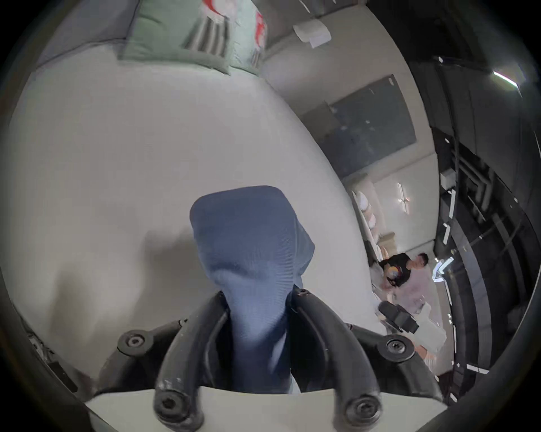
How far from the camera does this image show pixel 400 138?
2190 millimetres

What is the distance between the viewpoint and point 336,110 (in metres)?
2.183

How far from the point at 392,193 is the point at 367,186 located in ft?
3.013

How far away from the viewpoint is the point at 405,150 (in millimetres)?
2311

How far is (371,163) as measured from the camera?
272.6 cm

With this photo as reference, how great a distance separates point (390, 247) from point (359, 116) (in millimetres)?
3994

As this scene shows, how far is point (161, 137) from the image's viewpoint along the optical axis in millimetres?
153

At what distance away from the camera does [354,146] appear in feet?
8.470

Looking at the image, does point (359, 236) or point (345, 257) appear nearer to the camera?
point (345, 257)

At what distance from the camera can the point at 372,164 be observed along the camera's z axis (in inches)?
107.89

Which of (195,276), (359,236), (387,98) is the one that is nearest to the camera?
(195,276)

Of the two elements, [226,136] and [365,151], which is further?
[365,151]

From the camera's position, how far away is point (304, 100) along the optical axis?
2167 mm

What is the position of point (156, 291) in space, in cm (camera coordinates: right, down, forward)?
(-9.4, 6.3, 10.1)

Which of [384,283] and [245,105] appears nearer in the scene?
[245,105]

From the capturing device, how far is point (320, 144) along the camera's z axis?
270.8 centimetres

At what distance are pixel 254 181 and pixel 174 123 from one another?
0.166 metres

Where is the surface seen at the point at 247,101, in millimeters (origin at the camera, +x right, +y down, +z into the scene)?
(-75, -364, 421)

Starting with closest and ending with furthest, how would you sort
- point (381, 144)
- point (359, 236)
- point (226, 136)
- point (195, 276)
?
point (195, 276)
point (226, 136)
point (359, 236)
point (381, 144)

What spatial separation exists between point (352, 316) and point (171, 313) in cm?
55.7

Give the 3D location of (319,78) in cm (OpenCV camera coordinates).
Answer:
(76.4, -218.5, 183.9)

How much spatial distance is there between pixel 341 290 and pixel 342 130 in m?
2.873

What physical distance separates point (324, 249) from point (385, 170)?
3.419 metres
